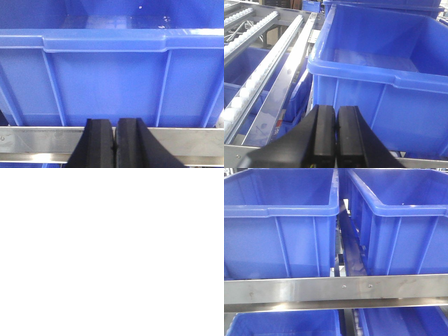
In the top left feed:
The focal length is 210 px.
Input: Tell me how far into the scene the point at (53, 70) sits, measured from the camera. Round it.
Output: 10 inches
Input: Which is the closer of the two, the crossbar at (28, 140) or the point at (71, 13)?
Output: the crossbar at (28, 140)
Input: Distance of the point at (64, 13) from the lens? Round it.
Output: 25 inches
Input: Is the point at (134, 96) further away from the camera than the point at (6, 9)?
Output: no
